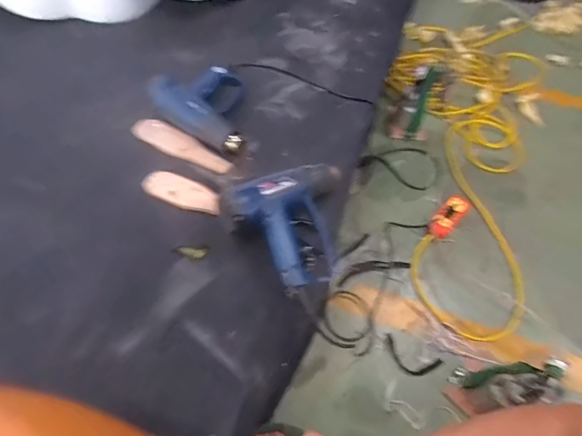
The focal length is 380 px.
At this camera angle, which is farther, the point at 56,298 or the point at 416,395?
the point at 416,395

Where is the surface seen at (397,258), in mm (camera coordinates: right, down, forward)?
(290, 110, 1039)

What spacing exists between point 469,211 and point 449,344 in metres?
0.406

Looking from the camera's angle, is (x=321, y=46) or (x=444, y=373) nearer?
(x=444, y=373)

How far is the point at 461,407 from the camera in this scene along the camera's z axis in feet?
2.764

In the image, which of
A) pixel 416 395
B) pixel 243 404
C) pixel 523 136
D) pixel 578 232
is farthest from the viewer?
pixel 523 136

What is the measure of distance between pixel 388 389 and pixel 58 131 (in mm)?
1011

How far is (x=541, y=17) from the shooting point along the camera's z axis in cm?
177.8

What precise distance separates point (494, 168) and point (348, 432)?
3.142 feet

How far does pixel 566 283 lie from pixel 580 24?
1346 millimetres

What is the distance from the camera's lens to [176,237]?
0.681 m

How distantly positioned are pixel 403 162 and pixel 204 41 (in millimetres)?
723

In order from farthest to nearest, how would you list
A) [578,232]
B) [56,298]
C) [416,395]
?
[578,232], [416,395], [56,298]

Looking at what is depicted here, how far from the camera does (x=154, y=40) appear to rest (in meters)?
1.072

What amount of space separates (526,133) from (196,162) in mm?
1221

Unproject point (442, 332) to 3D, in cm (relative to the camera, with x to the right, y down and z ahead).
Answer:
(37.4, 28.3, 93.8)

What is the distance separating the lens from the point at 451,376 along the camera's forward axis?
880mm

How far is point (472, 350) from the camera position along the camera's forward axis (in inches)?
35.84

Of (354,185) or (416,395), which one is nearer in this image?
(416,395)

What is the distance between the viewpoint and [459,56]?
1594 millimetres

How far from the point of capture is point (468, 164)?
1279 mm

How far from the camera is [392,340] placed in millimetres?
917

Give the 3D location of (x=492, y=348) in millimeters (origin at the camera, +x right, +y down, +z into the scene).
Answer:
(483, 314, 912)
